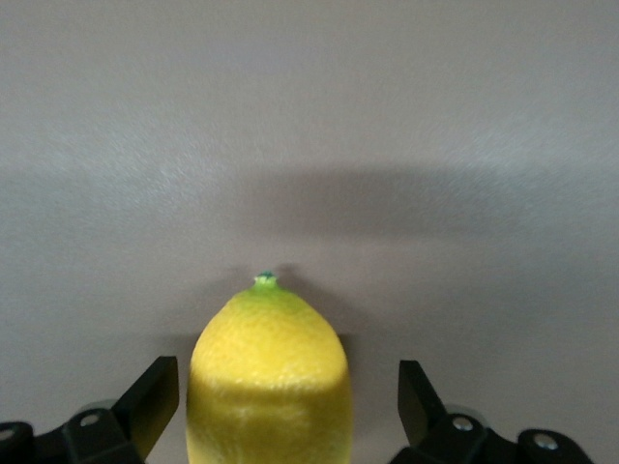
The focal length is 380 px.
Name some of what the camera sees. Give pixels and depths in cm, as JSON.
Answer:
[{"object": "lemon", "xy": [269, 371], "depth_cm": 12.1}]

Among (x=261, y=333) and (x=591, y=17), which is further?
(x=591, y=17)

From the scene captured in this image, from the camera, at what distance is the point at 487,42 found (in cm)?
15.8

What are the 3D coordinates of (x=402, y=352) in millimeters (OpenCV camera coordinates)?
(42, 54, 174)

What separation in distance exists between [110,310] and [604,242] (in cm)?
22.7

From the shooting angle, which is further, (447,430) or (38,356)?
(38,356)

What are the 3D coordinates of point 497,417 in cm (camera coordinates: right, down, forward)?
(9.0, 8.8, 18.1)

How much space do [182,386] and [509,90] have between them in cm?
19.6

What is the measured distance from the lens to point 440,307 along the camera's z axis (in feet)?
0.565

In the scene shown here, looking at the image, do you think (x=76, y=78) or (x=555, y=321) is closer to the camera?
(x=76, y=78)

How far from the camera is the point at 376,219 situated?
0.543 feet

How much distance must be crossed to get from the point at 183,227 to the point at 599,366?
207 millimetres

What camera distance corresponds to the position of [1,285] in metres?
0.161

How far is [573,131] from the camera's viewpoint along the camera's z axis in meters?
0.165

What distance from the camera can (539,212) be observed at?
16.9 centimetres

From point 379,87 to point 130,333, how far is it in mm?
153

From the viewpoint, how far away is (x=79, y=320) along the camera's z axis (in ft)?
0.540

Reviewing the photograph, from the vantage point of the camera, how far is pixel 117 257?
0.531 ft
